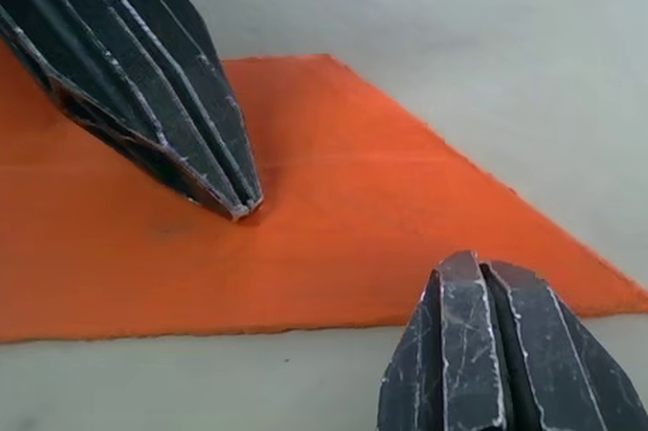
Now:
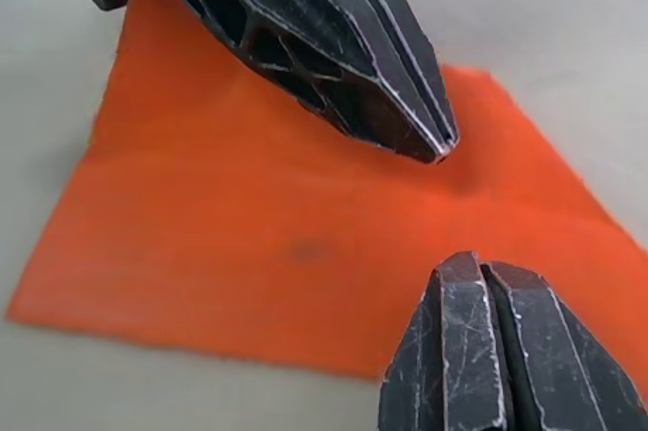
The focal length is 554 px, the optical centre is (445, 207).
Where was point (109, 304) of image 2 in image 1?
out of view
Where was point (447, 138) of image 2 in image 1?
moved
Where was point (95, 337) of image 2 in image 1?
out of view
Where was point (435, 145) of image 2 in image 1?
moved
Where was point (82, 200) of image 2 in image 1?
out of view
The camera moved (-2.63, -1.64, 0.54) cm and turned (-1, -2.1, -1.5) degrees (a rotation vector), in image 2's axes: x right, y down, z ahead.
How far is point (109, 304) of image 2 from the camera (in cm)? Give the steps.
Same point in image 1: out of view, so can't triangulate
Depth ≈ 10.2 cm
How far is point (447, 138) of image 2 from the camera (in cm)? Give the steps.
Same point in image 1: it moved, so can't triangulate
Depth ≈ 10.6 cm
